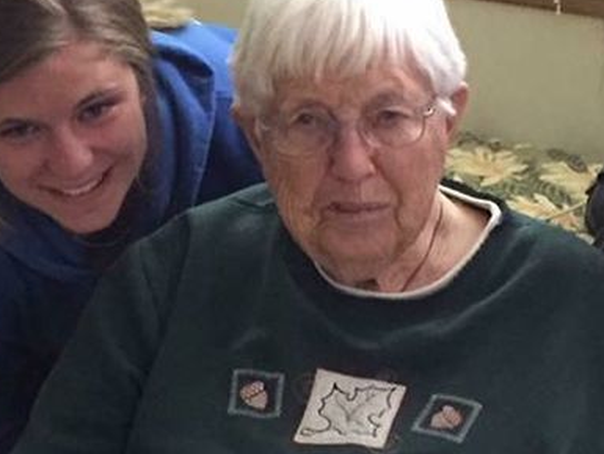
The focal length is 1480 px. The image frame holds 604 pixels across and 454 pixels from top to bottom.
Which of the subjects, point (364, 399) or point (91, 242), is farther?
point (91, 242)

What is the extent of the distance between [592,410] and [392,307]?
217mm

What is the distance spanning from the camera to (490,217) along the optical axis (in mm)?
1511

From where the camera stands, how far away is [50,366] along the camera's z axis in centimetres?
181

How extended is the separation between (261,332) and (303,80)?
0.26 meters

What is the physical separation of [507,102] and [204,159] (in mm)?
1127

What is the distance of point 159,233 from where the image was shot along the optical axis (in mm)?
1560

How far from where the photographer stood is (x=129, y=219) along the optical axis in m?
1.73

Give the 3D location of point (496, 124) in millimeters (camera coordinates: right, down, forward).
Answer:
(364, -191, 2764)

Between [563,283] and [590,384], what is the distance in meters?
0.10

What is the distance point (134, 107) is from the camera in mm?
1609

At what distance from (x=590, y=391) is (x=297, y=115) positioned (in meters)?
0.38

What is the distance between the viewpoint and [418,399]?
1.41 meters

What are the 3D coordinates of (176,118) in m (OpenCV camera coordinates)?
(-0.14, -0.12, 1.71)

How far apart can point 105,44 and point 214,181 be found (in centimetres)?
30

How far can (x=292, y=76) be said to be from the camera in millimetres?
1379

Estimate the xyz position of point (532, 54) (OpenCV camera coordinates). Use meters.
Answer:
(0.42, -0.31, 2.69)

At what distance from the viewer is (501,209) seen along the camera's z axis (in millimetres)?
1514

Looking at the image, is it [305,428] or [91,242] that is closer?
[305,428]

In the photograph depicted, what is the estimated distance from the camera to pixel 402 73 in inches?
53.9
